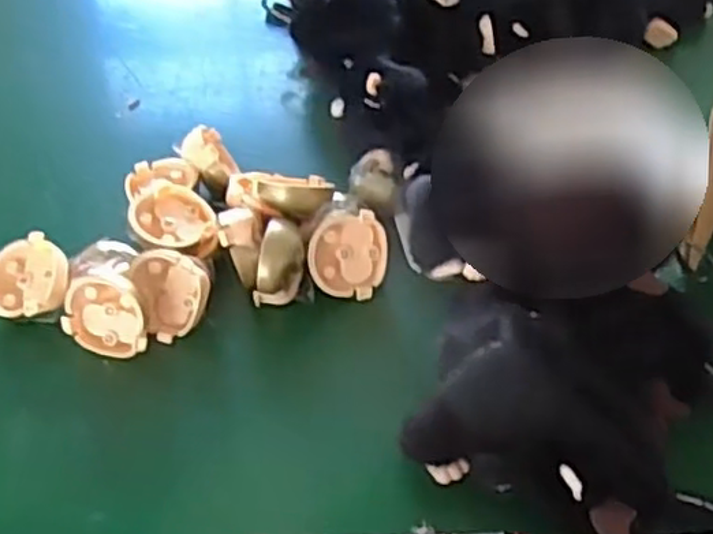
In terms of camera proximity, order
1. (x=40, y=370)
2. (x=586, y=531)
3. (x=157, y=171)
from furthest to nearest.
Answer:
(x=157, y=171)
(x=40, y=370)
(x=586, y=531)

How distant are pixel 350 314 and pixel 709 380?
202mm

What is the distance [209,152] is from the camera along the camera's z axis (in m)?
0.536

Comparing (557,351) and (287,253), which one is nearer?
(557,351)

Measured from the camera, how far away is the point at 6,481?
439mm

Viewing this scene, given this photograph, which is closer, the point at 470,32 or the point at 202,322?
the point at 202,322

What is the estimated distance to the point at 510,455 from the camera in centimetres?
38.9

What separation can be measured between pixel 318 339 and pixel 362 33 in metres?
0.219

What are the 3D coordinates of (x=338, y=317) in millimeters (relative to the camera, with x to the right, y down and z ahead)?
(-11, 30, 500)

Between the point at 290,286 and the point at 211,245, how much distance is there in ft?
0.187

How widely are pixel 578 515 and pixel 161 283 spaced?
0.261 m

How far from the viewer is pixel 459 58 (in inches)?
23.56

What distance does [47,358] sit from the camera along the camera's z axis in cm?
47.9

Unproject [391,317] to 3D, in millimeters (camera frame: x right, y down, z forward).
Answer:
(21, 30, 497)

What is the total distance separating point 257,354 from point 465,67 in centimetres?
25.8

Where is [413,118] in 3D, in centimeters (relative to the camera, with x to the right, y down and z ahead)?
(3.4, -8.9, 51.2)

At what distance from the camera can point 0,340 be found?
48.6 centimetres

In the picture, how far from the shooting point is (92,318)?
478 millimetres

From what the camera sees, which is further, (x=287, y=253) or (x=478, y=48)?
(x=478, y=48)

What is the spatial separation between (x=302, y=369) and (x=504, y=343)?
0.470ft

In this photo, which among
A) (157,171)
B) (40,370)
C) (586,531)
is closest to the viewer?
(586,531)

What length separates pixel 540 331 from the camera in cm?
40.1

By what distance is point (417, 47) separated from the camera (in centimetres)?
59.0
